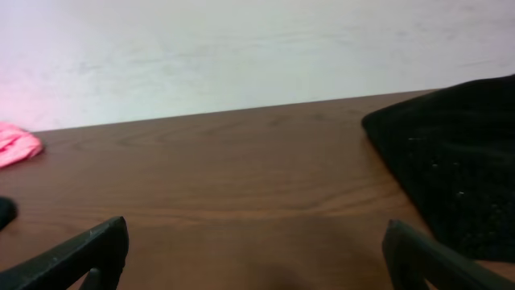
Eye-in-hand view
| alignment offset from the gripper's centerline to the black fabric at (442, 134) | Right 23.6 cm, down 5.3 cm. |
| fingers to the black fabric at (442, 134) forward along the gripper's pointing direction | 23.3 cm. |
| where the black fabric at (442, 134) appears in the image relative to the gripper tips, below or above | Above. |
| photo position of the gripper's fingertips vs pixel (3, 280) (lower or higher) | Higher. |
